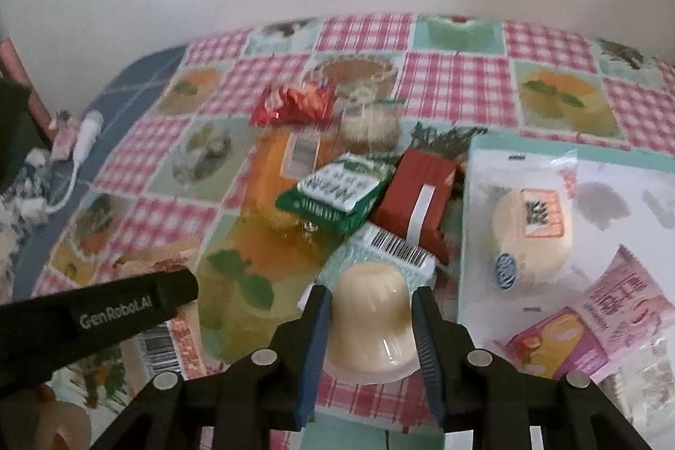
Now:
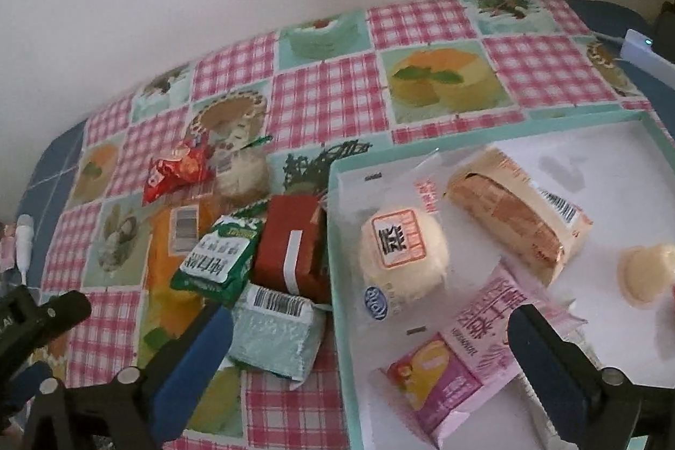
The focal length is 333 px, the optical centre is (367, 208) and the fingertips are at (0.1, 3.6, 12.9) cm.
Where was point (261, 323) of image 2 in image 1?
[375, 264]
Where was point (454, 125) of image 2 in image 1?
[575, 141]
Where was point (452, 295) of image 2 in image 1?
[564, 285]
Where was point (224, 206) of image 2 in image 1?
[346, 148]
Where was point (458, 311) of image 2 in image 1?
[584, 291]
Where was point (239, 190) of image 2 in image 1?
[366, 137]
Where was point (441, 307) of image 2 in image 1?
[554, 293]
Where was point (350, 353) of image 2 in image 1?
[464, 320]
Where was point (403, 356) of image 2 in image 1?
[529, 328]
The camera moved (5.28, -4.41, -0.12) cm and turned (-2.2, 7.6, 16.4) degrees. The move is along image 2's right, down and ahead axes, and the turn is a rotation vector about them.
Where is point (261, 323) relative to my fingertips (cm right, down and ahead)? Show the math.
In image 1: (375, 264)
Lens distortion: too large to triangulate
Depth ≈ 18.6 cm
Right of the camera ≈ -6.4 cm
Down from the camera ≈ 7.0 cm
Offset = (right, down, depth) - fingertips = (-6.4, 7.0, 18.6) - (0.1, 3.6, 12.9) = (-6.5, 3.4, 5.7) cm
Is that point where the fingertips would close? no
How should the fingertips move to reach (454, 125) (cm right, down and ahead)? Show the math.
In image 1: (575, 141)
Lens distortion: too large to triangulate
Depth ≈ 27.4 cm
Right of the camera ≈ 7.5 cm
Down from the camera ≈ -7.1 cm
Offset = (right, down, depth) - fingertips = (7.5, -7.1, 27.4) - (0.1, 3.6, 12.9) = (7.4, -10.7, 14.5) cm
Is that point where the fingertips would close? no
